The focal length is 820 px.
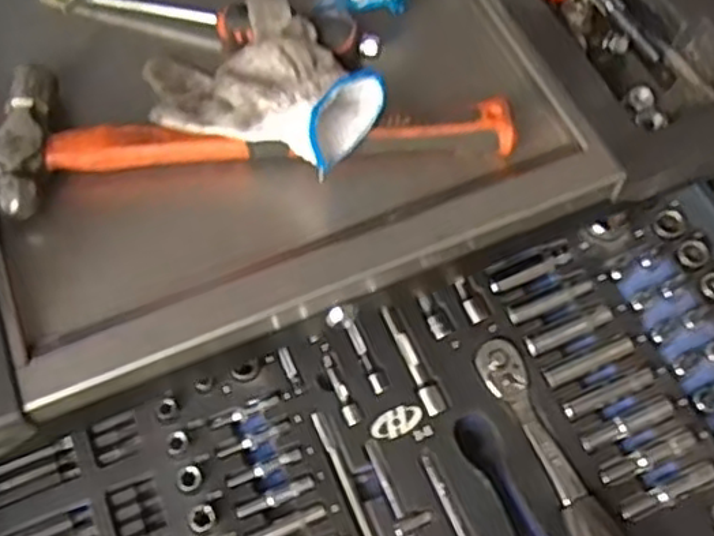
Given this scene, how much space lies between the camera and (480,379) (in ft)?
1.85

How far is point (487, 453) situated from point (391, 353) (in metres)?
0.09

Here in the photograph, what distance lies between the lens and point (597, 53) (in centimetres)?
58.2

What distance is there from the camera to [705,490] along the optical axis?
1.740 ft

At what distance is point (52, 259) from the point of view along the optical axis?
0.51 m

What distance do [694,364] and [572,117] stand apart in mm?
186

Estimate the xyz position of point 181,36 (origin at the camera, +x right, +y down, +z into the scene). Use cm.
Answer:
(-12.6, -16.6, 57.8)

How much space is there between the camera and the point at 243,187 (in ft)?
1.73

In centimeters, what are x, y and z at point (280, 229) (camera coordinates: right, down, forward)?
(-5.0, -2.5, 52.7)

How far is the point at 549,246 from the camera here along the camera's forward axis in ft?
1.99

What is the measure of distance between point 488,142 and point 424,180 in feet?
0.15

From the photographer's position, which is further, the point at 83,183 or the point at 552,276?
the point at 552,276

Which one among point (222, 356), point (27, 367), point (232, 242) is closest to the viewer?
point (27, 367)

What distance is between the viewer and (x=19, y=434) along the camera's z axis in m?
0.45

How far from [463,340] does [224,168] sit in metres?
0.20

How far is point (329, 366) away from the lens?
0.57m

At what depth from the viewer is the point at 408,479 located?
1.763 ft

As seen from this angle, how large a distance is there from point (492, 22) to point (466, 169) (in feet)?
0.39

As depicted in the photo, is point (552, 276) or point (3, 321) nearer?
point (3, 321)

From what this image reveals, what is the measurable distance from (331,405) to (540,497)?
144mm

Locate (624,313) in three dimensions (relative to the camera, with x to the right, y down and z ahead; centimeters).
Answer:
(18.5, 3.1, 58.1)

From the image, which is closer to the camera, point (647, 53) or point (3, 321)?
point (3, 321)

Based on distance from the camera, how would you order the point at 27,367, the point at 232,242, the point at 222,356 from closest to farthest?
the point at 27,367, the point at 232,242, the point at 222,356
